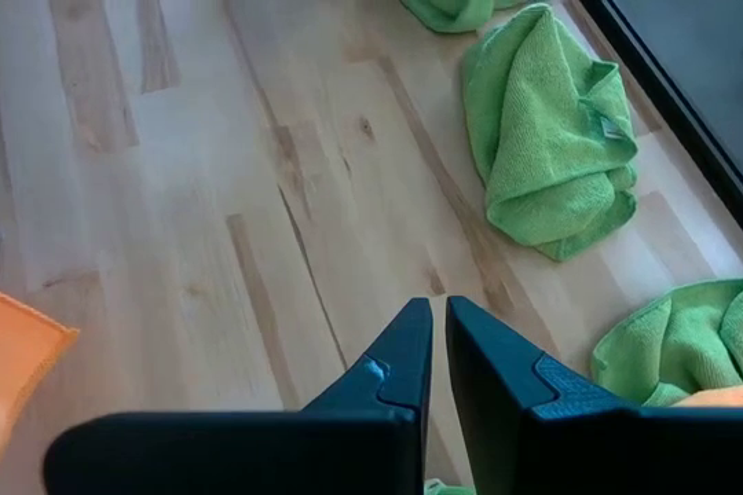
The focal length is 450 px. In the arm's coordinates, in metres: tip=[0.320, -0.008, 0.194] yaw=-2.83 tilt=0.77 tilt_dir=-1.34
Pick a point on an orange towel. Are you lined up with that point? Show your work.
Orange towel: pixel (17, 341)
Going straight down, the gripper lands at: (394, 395)
Error right in the picture: about -0.207 m
Error up in the picture: about 0.019 m
Picture right, in the arm's axes = (cos(yaw), sin(yaw)) = (cos(-2.83), sin(-2.83)) = (-0.952, -0.307)
Picture up, in the arm's axes = (-sin(yaw), cos(yaw)) = (0.307, -0.952)
Move = error right * picture right + error up * picture up = -0.207 * (-0.952, -0.307) + 0.019 * (0.307, -0.952) = (0.203, 0.045) m
Goal = tip + move = (0.320, -0.008) + (0.203, 0.045) = (0.523, 0.037) m
Distance to move = sqrt(0.203^2 + 0.045^2) = 0.208 m
Lined up (within 0.02 m)? 0.208 >= 0.02, so no
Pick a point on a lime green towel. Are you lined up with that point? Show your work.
Lime green towel: pixel (445, 21)
Going straight down, the gripper lands at: (394, 395)
Error right in the picture: about 0.041 m
Error up in the picture: about 0.337 m
Picture right, in the arm's axes = (cos(yaw), sin(yaw)) = (cos(-2.83), sin(-2.83)) = (-0.952, -0.307)
Picture up, in the arm's axes = (-sin(yaw), cos(yaw)) = (0.307, -0.952)
Move = error right * picture right + error up * picture up = 0.041 * (-0.952, -0.307) + 0.337 * (0.307, -0.952) = (0.064, -0.333) m
Goal = tip + move = (0.320, -0.008) + (0.064, -0.333) = (0.384, -0.341) m
Distance to move = sqrt(0.064^2 + (-0.333)^2) = 0.339 m
Lined up (within 0.02 m)? 0.339 >= 0.02, so no
